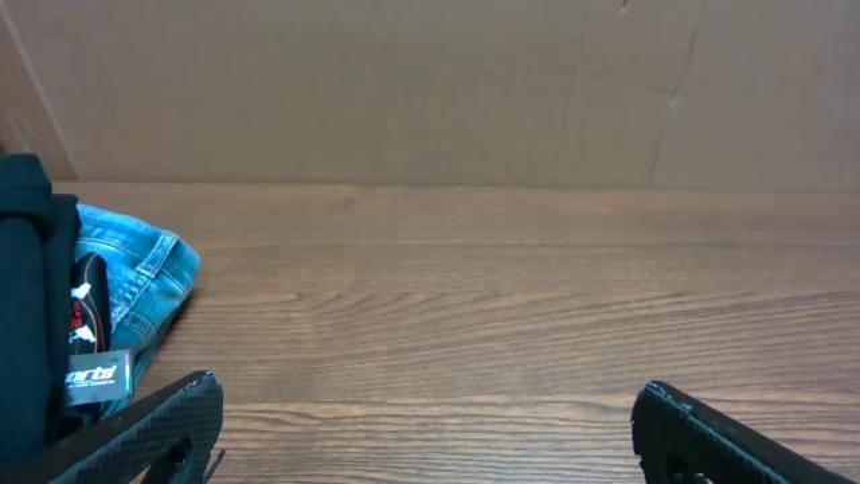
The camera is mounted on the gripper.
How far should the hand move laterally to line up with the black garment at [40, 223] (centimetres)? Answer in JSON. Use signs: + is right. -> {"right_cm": -22.8}
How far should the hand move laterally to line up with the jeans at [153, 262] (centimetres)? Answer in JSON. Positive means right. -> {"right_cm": -20.9}
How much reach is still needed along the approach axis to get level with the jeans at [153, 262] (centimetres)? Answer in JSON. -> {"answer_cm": 21.5}
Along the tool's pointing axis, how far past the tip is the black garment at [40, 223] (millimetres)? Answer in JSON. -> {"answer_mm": 161}
